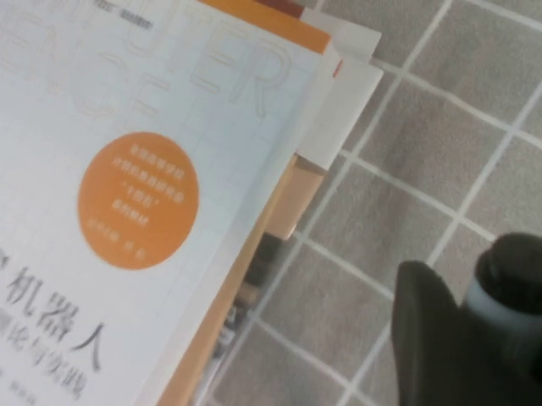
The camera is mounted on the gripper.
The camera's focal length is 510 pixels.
depth to the spot at (26,337): 0.20 m.
the spot at (330,100) camera depth: 0.21 m.
camera range to the spot at (213,104): 0.19 m.
range to the spot at (192,171): 0.19 m.
